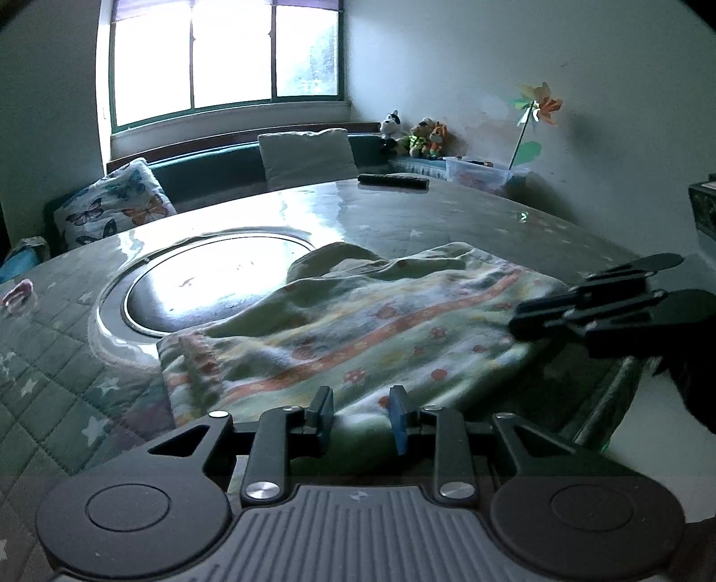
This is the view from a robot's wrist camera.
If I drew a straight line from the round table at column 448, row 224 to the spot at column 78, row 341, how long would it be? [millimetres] Around 503 millimeters.
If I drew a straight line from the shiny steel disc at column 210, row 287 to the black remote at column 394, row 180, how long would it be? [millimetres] Around 536 millimeters.
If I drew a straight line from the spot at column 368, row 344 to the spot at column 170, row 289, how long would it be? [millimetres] Around 251 millimeters.
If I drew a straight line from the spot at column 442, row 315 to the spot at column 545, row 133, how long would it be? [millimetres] Around 1735 millimeters.
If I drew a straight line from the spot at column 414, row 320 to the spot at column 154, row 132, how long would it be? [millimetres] Around 2643 millimeters.
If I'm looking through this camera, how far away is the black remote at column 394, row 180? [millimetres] It's about 722 millimeters away.
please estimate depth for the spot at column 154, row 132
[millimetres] 1850 millimeters.
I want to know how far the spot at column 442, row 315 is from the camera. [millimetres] It's roughly 233 millimeters from the lens.
